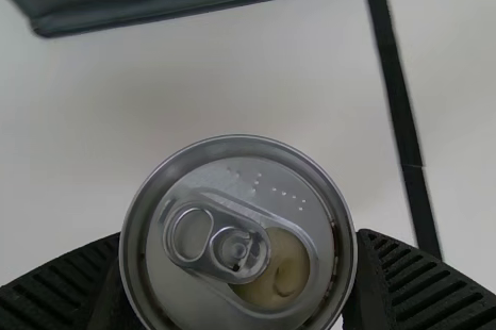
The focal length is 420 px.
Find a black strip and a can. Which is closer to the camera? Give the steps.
Black strip: at (389, 52), depth ≈ 34.2 cm
Can: at (237, 252), depth ≈ 9.4 cm
Compare the depths: 9.4 < 34.2
Closer: can
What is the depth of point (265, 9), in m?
0.353
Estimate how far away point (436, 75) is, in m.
0.337
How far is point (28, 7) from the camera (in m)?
0.332
